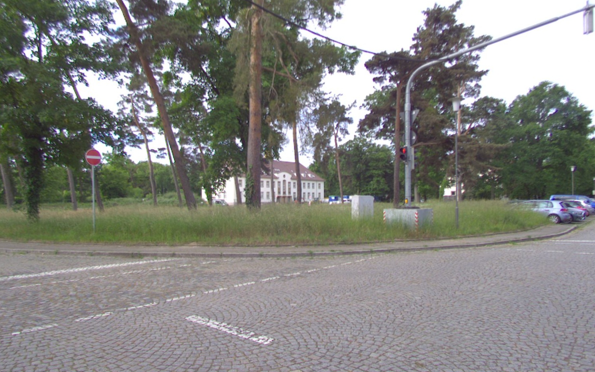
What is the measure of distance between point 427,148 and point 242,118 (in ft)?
56.4

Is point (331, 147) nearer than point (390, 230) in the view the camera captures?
No

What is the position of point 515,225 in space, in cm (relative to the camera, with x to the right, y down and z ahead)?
(980, 174, 1837)

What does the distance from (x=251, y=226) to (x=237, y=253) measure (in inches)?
85.0

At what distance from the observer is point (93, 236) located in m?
14.0

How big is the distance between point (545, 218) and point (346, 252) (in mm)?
16114

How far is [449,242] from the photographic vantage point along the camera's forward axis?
14.5 meters

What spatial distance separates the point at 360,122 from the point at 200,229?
71.1 feet

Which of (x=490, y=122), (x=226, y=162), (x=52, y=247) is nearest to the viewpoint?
(x=52, y=247)

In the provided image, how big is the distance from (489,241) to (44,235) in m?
16.7

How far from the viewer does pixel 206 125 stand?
25948 millimetres

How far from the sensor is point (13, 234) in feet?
51.9

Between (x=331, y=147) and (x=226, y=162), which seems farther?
(x=226, y=162)

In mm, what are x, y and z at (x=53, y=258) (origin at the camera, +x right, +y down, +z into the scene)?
(-7146, 2067, 11400)

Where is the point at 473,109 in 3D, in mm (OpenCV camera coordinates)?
(33954, -14430, 79508)

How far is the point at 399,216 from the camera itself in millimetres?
15150

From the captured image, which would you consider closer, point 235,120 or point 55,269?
point 55,269

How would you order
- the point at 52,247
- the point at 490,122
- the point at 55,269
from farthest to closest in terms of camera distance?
the point at 490,122 → the point at 52,247 → the point at 55,269

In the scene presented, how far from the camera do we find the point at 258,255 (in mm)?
11542

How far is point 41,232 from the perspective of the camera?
15.3m

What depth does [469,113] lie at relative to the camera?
7112 cm

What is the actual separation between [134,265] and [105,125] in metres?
10.3

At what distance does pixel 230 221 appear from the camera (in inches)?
562
